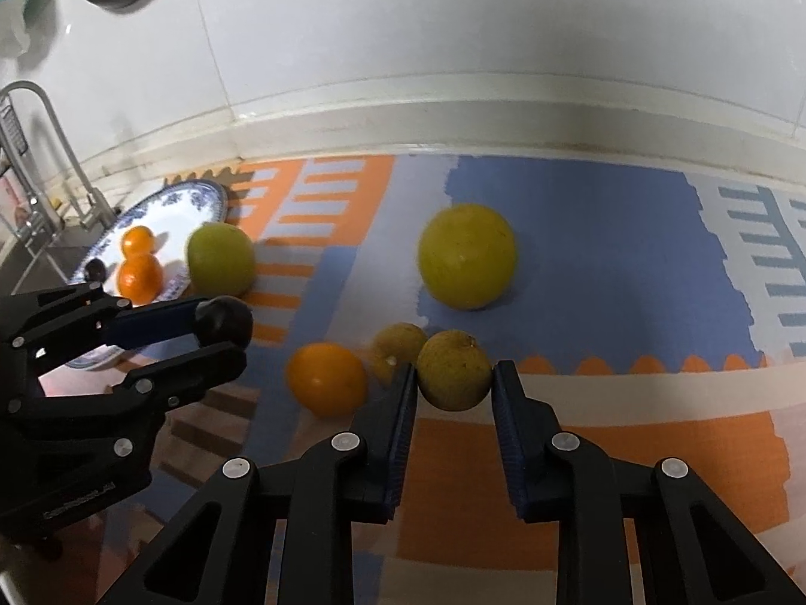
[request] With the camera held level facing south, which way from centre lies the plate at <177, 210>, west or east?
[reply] east
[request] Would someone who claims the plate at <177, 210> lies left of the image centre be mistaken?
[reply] no
